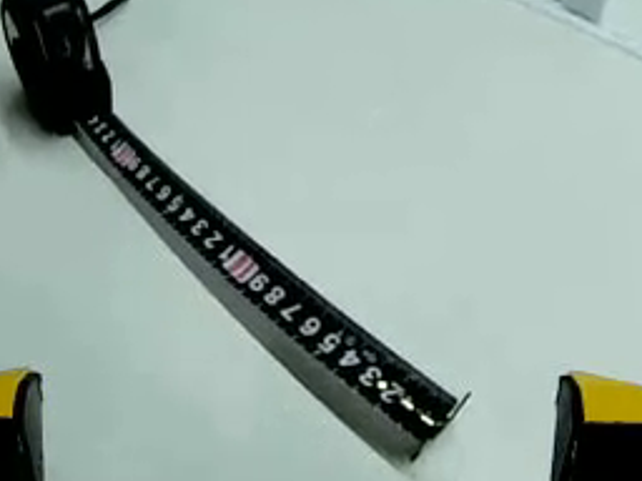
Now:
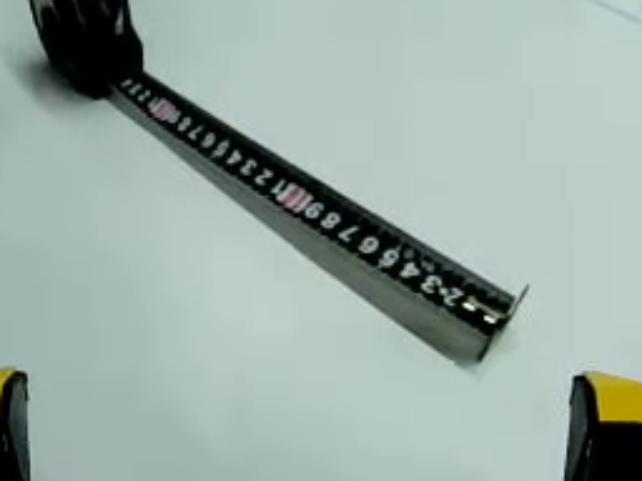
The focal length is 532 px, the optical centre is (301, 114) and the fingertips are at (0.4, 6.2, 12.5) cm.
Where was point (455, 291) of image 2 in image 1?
[394, 386]
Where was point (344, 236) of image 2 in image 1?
[287, 315]
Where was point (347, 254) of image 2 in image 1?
[286, 335]
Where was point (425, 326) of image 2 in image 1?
[359, 420]
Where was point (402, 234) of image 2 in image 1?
[345, 318]
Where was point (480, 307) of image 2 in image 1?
[419, 406]
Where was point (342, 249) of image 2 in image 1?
[281, 330]
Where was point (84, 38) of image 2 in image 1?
[50, 73]
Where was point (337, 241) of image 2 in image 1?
[277, 321]
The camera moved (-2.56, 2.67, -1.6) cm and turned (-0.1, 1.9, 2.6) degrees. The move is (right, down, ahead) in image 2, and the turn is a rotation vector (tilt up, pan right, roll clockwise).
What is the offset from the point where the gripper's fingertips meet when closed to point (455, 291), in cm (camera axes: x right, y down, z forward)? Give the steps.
Same point in image 1: (394, 386)
Lens distortion: too large to triangulate
Estimated depth ≈ 17.9 cm
Right of the camera ≈ 5.5 cm
Down from the camera ≈ 6.4 cm
Offset = (right, down, depth) - fingertips = (5.5, 6.4, 17.9) - (0.4, 6.2, 12.5) = (5.1, 0.2, 5.4) cm
Between the fingers? no
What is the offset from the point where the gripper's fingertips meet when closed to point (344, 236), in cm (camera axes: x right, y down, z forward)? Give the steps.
Same point in image 1: (287, 315)
Lens distortion: too large to triangulate
Estimated depth ≈ 20.6 cm
Right of the camera = (x - centre x) × depth / focal length = (344 - 301) × 20.6 / 532 = 1.7 cm
Down from the camera = (y - centre y) × depth / focal length = (236 - 114) × 20.6 / 532 = 4.7 cm
Offset = (right, down, depth) - fingertips = (1.7, 4.7, 20.6) - (0.4, 6.2, 12.5) = (1.3, -1.5, 8.1) cm
Between the fingers? no
